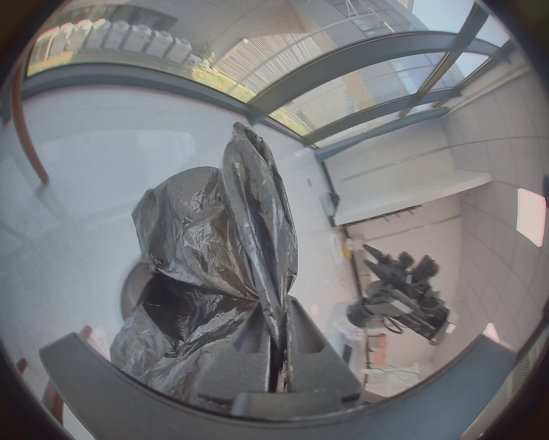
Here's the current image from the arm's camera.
What's the distance from my viewpoint to the point at (315, 316), in inches? 47.0
How far is the point at (357, 169) from where the picture was taken, in inches? 89.3
Compare the point at (262, 84) with the point at (325, 137): which one is closer to the camera? point at (262, 84)
For this image, determine the depth of the point at (397, 274). (Unit: inches) 12.1
What distance separates the point at (295, 190) from the camera, in inches? 52.9
Give me the depth of the point at (273, 143). (Unit: inches) 46.7
I need the actual distance from the point at (262, 84) to the point at (325, 137), not the on-screen one. (Unit: inches) 53.1
Straight-line distance, the point at (295, 190) to the point at (357, 169), in inches? 65.6
